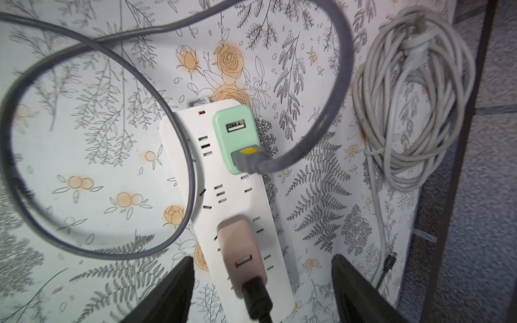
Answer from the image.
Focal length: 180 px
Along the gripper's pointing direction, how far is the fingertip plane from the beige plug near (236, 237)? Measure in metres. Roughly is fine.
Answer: Roughly 0.04 m.
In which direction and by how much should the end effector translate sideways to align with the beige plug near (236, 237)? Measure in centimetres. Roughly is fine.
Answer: 2 cm to the left.
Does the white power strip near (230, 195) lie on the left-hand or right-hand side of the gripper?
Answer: Left.
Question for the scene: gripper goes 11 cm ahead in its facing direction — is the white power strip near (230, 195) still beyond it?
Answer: No.
